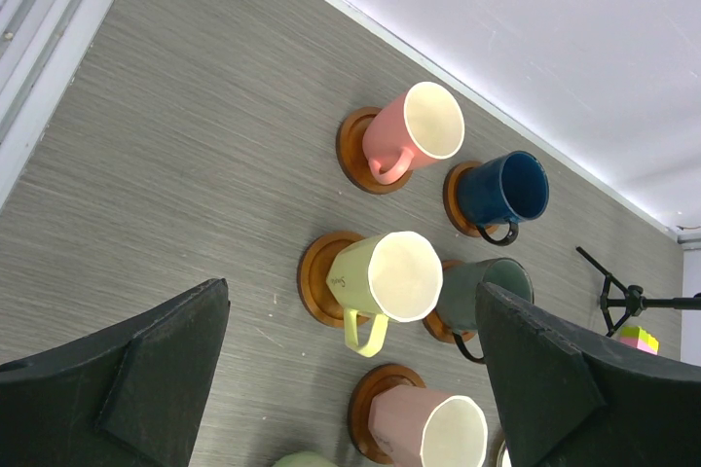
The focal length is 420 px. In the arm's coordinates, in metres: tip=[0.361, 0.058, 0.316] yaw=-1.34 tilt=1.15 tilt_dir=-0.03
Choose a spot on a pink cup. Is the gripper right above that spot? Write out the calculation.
Pink cup: at (444, 430)
Going straight down, the gripper lands at: (198, 309)
Error right in the image ≈ 0.243 m
Error up in the image ≈ -0.124 m
Image right, in the arm's axes = (cos(yaw), sin(yaw)) = (cos(-1.34), sin(-1.34)) = (0.229, -0.973)
Image up, in the arm's axes = (-sin(yaw), cos(yaw)) = (0.973, 0.229)
Move = error right × image right + error up × image up = 0.243 × (0.229, -0.973) + (-0.124) × (0.973, 0.229) = (-0.065, -0.265) m
New position = tip + move = (0.361, 0.058) + (-0.065, -0.265) = (0.296, -0.207) m
Distance to move = √((-0.065)² + (-0.265)²) = 0.273 m
Lined up (within 0.02 m)? 0.273 ≥ 0.02, so no
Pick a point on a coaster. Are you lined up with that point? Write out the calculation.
Coaster: at (352, 161)
Going straight down, the gripper lands at: (198, 309)
Error right in the image ≈ 0.160 m
Error up in the image ≈ 0.177 m
Image right, in the arm's axes = (cos(yaw), sin(yaw)) = (cos(-1.34), sin(-1.34)) = (0.229, -0.973)
Image up, in the arm's axes = (-sin(yaw), cos(yaw)) = (0.973, 0.229)
Move = error right × image right + error up × image up = 0.160 × (0.229, -0.973) + 0.177 × (0.973, 0.229) = (0.209, -0.115) m
New position = tip + move = (0.361, 0.058) + (0.209, -0.115) = (0.570, -0.057) m
Distance to move = √(0.209² + (-0.115)²) = 0.239 m
Lined up (within 0.02 m)? 0.239 ≥ 0.02, so no
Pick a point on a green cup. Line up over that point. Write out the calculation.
Green cup: at (501, 271)
Going straight down, the gripper lands at: (198, 309)
Error right in the image ≈ 0.320 m
Error up in the image ≈ 0.046 m
Image right, in the arm's axes = (cos(yaw), sin(yaw)) = (cos(-1.34), sin(-1.34)) = (0.229, -0.973)
Image up, in the arm's axes = (-sin(yaw), cos(yaw)) = (0.973, 0.229)
Move = error right × image right + error up × image up = 0.320 × (0.229, -0.973) + 0.046 × (0.973, 0.229) = (0.118, -0.301) m
New position = tip + move = (0.361, 0.058) + (0.118, -0.301) = (0.479, -0.243) m
Distance to move = √(0.118² + (-0.301)²) = 0.323 m
Lined up already (within 0.02 m)? 0.323 ≥ 0.02, so no
